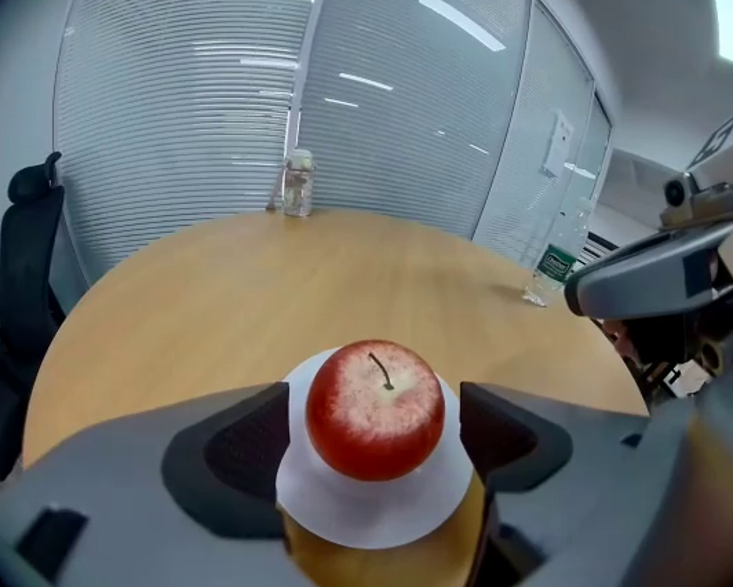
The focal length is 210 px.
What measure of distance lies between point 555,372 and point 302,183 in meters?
0.651

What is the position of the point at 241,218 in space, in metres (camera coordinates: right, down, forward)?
(-0.330, -0.196, 0.487)

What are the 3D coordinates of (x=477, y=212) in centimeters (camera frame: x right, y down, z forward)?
(65.0, -47.6, 108.2)

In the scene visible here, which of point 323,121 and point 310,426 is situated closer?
point 310,426

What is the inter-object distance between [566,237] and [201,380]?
296.0 cm

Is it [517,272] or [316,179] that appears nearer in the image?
[517,272]

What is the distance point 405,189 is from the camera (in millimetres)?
866

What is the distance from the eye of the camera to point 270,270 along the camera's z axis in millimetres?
292

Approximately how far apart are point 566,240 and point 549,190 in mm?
1065

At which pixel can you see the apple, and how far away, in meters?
(376,409), 0.093 meters

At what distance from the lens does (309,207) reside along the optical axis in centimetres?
56.3

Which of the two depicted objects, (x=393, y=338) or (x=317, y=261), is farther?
(x=317, y=261)

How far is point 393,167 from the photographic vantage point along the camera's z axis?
2.590 ft

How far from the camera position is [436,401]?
0.314 ft

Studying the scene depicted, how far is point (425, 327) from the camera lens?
9.48 inches

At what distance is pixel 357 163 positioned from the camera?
736 millimetres

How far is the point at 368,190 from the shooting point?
2.676 ft

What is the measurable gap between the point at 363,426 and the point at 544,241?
91.59 inches
